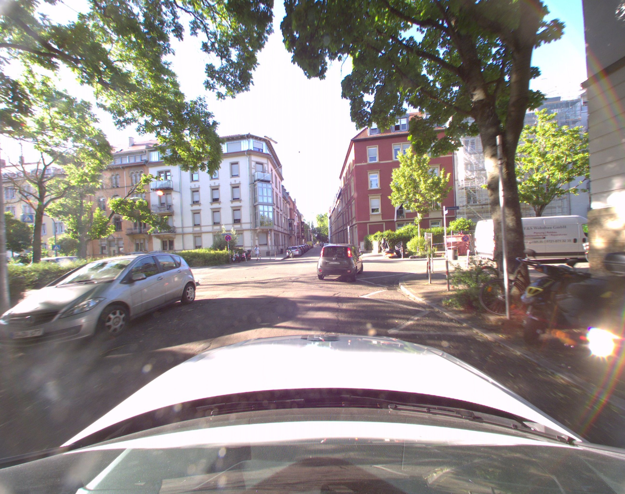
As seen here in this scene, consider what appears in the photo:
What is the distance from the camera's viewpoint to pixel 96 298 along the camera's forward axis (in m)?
4.29

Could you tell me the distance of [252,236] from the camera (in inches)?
1294

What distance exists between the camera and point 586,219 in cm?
584

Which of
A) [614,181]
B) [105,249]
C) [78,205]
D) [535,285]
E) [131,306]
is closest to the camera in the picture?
[535,285]

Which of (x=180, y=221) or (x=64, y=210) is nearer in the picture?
(x=64, y=210)

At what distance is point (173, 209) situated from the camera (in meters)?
34.8

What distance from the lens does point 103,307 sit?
13.9 ft

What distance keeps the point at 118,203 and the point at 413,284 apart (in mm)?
34151

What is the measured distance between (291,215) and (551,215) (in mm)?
49283

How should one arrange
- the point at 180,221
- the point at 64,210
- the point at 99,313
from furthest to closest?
the point at 180,221 > the point at 64,210 > the point at 99,313

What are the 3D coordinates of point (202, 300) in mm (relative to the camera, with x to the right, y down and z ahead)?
(-3471, 1653, 7111)

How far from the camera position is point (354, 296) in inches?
263

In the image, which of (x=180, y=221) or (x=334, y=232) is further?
(x=334, y=232)

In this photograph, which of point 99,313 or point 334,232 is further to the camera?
point 334,232

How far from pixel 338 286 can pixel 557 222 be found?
1226 cm

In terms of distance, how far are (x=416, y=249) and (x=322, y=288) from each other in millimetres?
14983

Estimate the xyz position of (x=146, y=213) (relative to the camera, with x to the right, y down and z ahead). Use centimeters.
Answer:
(-2097, -391, 2885)

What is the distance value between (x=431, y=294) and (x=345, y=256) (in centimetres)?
364

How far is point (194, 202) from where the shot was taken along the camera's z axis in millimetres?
34567

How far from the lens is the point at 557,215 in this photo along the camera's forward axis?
1222cm

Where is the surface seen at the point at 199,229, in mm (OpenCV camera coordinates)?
(-17121, -2390, 34138)

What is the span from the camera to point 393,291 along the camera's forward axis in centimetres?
743

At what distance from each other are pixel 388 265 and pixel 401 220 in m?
17.1
